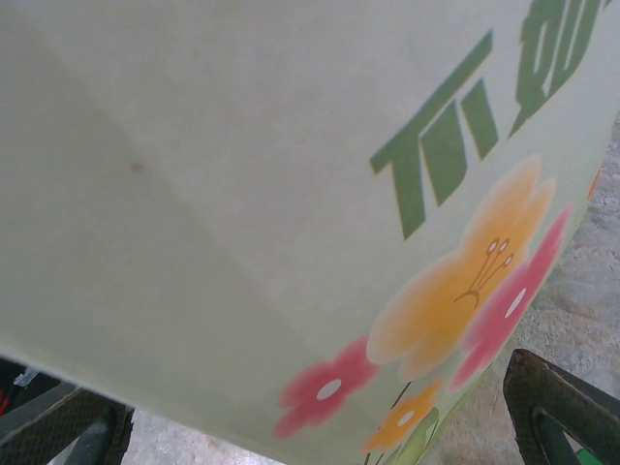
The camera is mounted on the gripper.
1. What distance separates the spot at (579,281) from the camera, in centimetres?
Approximately 21.2 cm.
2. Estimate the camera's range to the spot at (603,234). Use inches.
Roughly 8.8 in.
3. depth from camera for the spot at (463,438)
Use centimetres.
I'd estimate 18.6 cm.
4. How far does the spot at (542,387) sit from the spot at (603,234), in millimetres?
Approximately 193 mm.
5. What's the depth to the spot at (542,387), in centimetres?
7.9 cm.
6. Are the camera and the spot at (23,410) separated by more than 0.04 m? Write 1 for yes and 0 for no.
1
